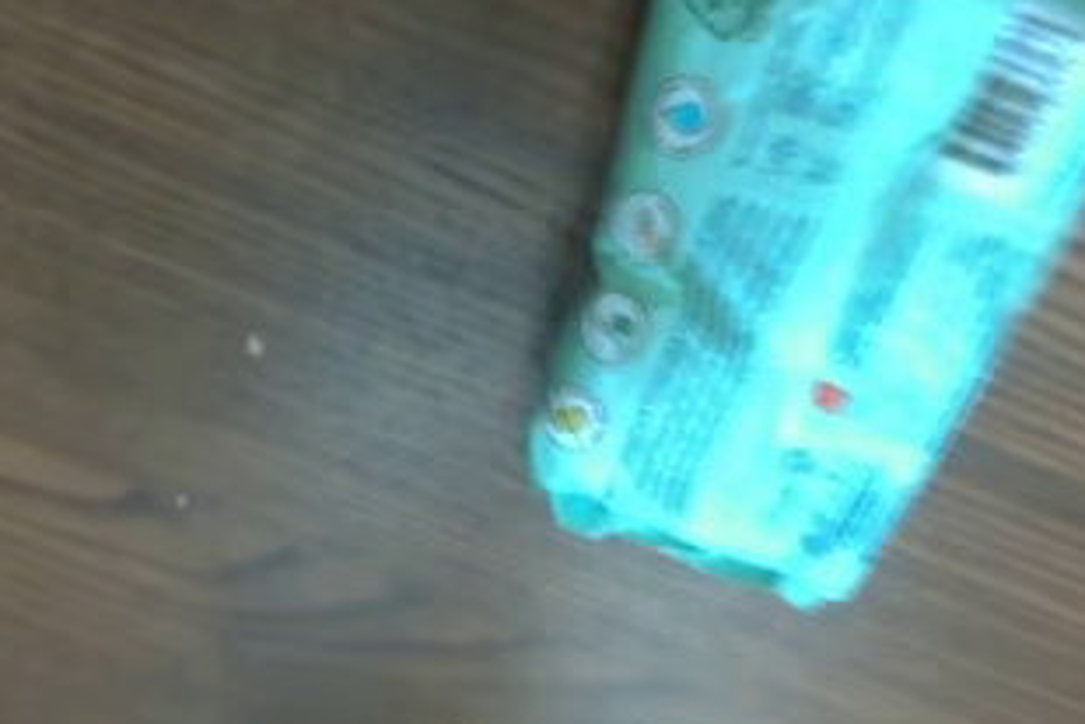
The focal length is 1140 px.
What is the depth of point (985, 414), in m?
0.224
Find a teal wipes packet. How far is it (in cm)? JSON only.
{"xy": [901, 89], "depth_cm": 17.2}
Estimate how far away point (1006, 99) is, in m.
0.172
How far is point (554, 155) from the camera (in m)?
0.210
